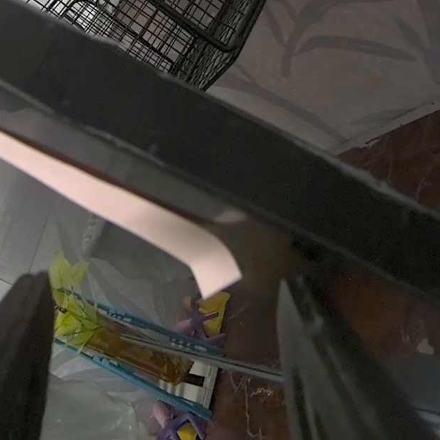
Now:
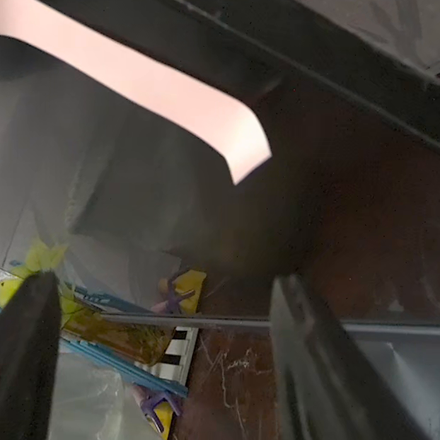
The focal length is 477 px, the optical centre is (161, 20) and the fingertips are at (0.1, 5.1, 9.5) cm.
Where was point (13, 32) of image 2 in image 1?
out of view
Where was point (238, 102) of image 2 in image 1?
[195, 225]
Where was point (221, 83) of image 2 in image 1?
[174, 204]
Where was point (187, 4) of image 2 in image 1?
[116, 140]
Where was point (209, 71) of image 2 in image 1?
[158, 192]
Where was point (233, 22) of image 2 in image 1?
[170, 157]
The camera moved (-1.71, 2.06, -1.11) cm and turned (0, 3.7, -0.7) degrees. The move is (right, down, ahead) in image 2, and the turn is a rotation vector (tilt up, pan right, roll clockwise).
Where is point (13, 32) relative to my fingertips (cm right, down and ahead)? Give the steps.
In image 1: out of view, so can't triangulate
Depth ≈ 11.6 cm
Right of the camera = (x - centre x) · depth / focal length = (13 - 161) · 11.6 / 477 = -3.6 cm
Down from the camera = (y - centre y) · depth / focal length = (32 - 20) · 11.6 / 477 = 0.3 cm
Offset = (right, down, depth) - fingertips = (-3.6, 0.3, 11.6) - (0.1, 5.1, 9.5) = (-3.7, -4.8, 2.1) cm
Is that point where the fingertips would close? no
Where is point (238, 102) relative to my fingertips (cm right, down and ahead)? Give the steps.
In image 1: (195, 225)
Lens distortion: small
Without the rotation = (195, 225) rotated by (0, -3.7, 0.7) degrees = (162, 225)
Shift in y = 225 - 102 = 123 px
Pixels from centre = 225 - 20 = 205 px
Depth = (focal length · move down - pixels from centre · move ahead) / shift = (477 · 2.06 - 205 · (-1.11)) / 123 = (982.62 - (-227.55)) / 123 = 1210.17 / 123 = 9.8 cm
Right of the camera = (x - centre x) · depth / focal length = (238 - 161) · 9.8 / 477 = 1.6 cm
Down from the camera = (y - centre y) · depth / focal length = (102 - 20) · 9.8 / 477 = 1.7 cm
Offset = (right, down, depth) - fingertips = (1.6, 1.7, 9.8) - (0.1, 5.1, 9.5) = (1.5, -3.4, 0.3) cm
Is that point where the fingertips would close? no
